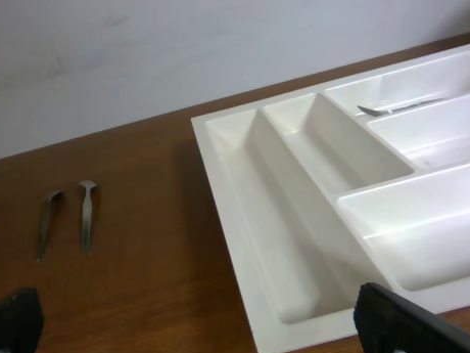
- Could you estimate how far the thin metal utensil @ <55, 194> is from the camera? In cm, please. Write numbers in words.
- forty-seven centimetres
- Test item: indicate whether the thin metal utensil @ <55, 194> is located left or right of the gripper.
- left
